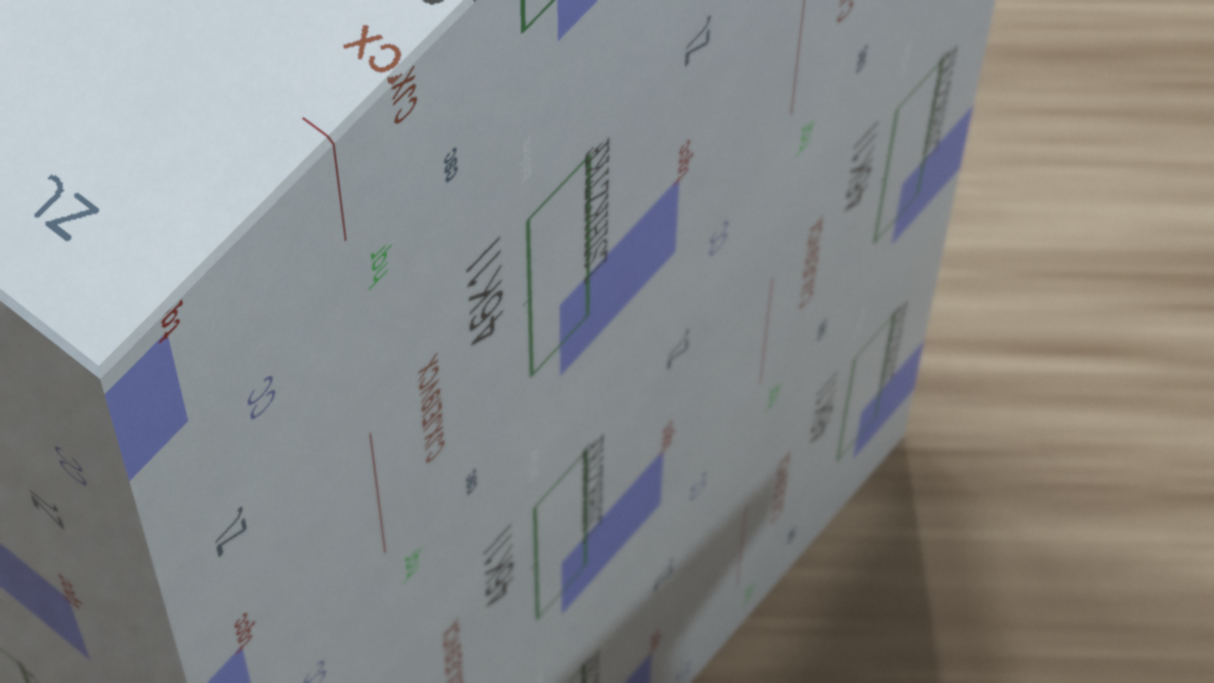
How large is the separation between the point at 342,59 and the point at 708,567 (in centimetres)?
27.1

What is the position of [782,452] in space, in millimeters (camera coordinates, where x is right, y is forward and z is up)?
(32, 611, -20)

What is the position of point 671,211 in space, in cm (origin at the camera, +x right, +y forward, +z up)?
(0.9, 46.9, 1.8)

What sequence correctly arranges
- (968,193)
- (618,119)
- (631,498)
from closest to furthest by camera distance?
1. (618,119)
2. (631,498)
3. (968,193)

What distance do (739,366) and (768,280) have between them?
2.2cm

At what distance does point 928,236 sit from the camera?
1.975ft

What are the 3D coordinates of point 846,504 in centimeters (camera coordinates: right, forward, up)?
(4.9, 68.3, -3.3)

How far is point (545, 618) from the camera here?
54.5 cm

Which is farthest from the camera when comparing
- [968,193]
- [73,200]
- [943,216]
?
[968,193]

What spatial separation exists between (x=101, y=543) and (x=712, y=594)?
25.0 cm

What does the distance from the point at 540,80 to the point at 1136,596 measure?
1.026 feet

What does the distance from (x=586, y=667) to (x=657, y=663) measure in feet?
0.15

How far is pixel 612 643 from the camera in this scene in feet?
1.95

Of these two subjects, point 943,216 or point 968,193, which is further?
point 968,193

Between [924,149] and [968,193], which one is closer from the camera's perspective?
[924,149]

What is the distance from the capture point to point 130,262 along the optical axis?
13.76 inches

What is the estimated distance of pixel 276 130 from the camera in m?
0.36

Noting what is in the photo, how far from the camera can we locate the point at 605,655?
23.40 inches

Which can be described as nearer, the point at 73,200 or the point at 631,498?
the point at 73,200

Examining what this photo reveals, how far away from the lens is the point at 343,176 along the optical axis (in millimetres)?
365

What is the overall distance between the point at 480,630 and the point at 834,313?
0.10m

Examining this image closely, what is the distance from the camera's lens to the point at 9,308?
34.8 centimetres

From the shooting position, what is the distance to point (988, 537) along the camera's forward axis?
681 millimetres
